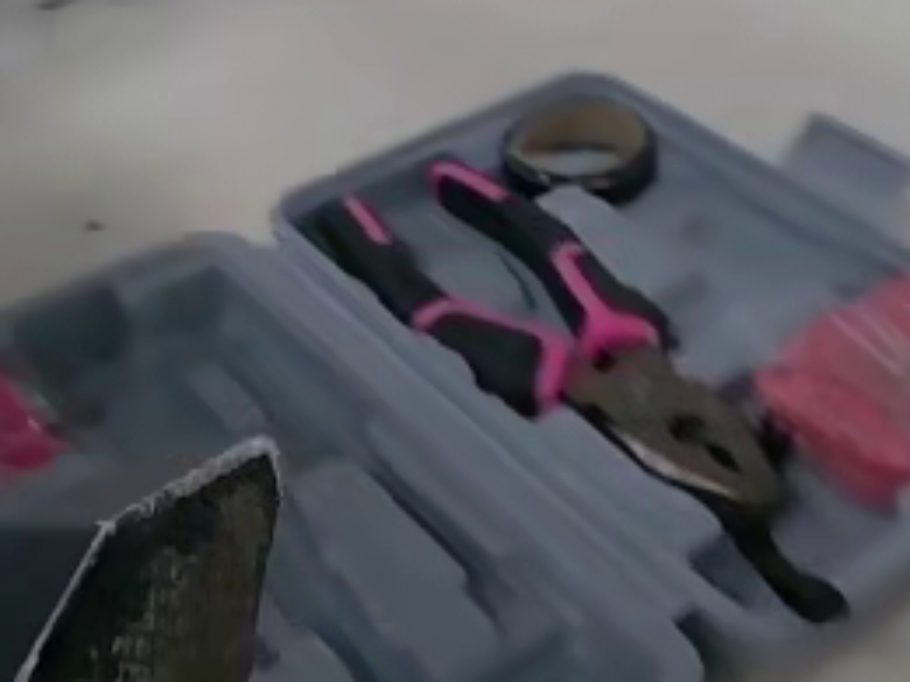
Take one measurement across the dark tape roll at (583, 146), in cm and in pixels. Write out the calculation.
Actual span ≈ 4.3 cm
Edge pixels: (506, 139), (656, 153)
Apparent span = √((656 − 506)² + (153 − 139)²) = 151 px
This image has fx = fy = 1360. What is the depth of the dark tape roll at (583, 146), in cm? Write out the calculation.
Distance = focal length × actual span / apparent span = 1360 × 4.3 / 151 = 38.7 cm
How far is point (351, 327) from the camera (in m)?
0.330
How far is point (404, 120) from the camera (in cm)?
43.6
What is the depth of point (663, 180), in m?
0.391
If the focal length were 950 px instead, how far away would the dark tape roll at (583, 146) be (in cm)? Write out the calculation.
Distance = focal length × actual span / apparent span = 950 × 4.3 / 151 = 27.1 cm
